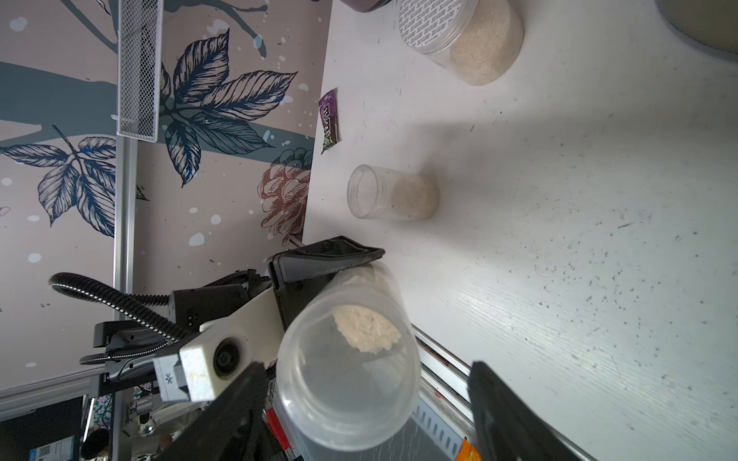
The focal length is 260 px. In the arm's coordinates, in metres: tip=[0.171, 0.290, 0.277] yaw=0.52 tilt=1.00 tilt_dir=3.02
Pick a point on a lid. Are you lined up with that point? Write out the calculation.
Lid: at (434, 21)
Where the gripper would land, going straight down: (391, 366)
Offset right in the picture ≈ -0.069 m (as if seen from straight overhead; perspective puts the point's pixel right of the landing spot)
Offset up in the picture ≈ 0.244 m
Picture right, in the arm's axes = (cos(yaw), sin(yaw)) = (cos(0.52), sin(0.52)) = (0.868, 0.497)
Picture up, in the arm's axes = (-sin(yaw), cos(yaw)) = (-0.497, 0.868)
Move = offset right × picture right + offset up × picture up = -0.069 × (0.868, 0.497) + 0.244 × (-0.497, 0.868) = (-0.181, 0.177) m
New position = tip + move = (0.171, 0.290) + (-0.181, 0.177) = (-0.010, 0.467) m
Distance to move = √((-0.181)² + 0.177²) = 0.253 m
Lined up (within 0.02 m)? 0.253 ≥ 0.02, so no
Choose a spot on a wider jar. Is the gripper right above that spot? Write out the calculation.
Wider jar: at (467, 34)
Where the gripper would land, going straight down: (391, 366)
Offset right in the picture ≈ -0.053 m (as if seen from straight overhead; perspective puts the point's pixel right of the landing spot)
Offset up in the picture ≈ 0.238 m
Picture right, in the arm's axes = (cos(yaw), sin(yaw)) = (cos(0.52), sin(0.52)) = (0.868, 0.497)
Picture up, in the arm's axes = (-sin(yaw), cos(yaw)) = (-0.497, 0.868)
Move = offset right × picture right + offset up × picture up = -0.053 × (0.868, 0.497) + 0.238 × (-0.497, 0.868) = (-0.164, 0.180) m
New position = tip + move = (0.171, 0.290) + (-0.164, 0.180) = (0.007, 0.470) m
Distance to move = √((-0.164)² + 0.180²) = 0.244 m
Lined up (within 0.02 m)? 0.244 ≥ 0.02, so no
